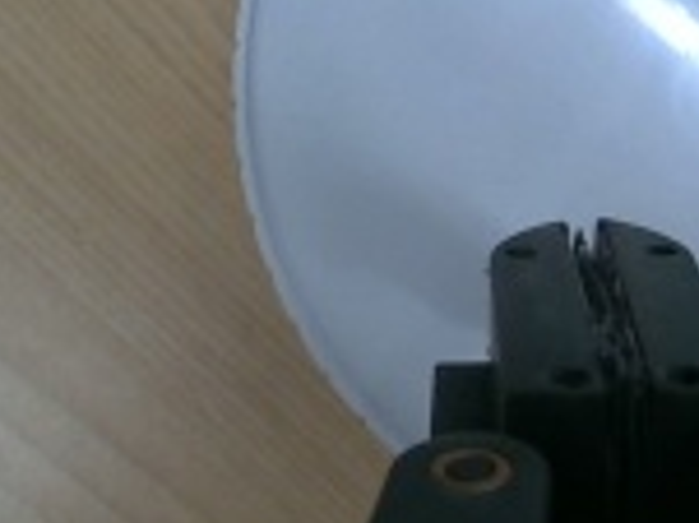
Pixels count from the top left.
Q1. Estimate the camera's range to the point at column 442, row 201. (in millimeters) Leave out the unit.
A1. 175

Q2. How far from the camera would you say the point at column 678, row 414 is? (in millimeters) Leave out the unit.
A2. 77

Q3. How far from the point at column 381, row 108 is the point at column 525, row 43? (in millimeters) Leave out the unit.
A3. 27

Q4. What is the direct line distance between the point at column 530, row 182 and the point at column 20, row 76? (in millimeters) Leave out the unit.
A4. 98

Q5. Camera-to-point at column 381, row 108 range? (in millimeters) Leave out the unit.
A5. 176

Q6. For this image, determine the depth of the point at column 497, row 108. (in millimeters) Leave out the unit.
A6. 172

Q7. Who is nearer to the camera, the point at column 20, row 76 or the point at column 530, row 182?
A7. point at column 530, row 182

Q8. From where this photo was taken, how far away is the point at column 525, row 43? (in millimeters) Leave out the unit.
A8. 171

